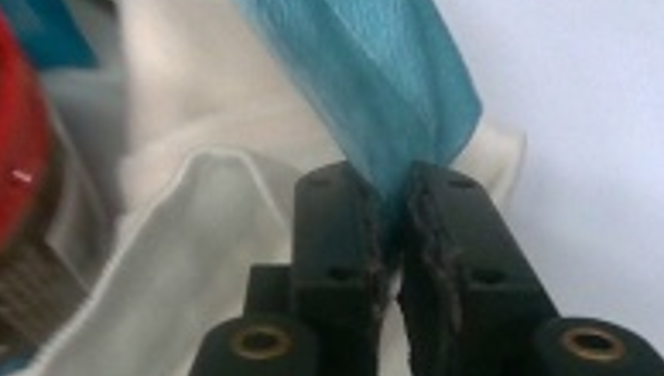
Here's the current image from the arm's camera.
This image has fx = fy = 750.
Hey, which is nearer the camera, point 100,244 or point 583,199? Point 100,244
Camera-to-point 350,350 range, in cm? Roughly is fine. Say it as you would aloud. Eight centimetres
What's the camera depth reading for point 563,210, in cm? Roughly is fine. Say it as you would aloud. Nineteen centimetres
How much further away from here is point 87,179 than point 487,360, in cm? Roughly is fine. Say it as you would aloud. Six centimetres
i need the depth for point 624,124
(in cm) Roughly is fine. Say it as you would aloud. Twenty centimetres
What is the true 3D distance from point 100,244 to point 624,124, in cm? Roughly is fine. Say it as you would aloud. Fourteen centimetres
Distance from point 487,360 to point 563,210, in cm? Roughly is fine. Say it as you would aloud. Twelve centimetres
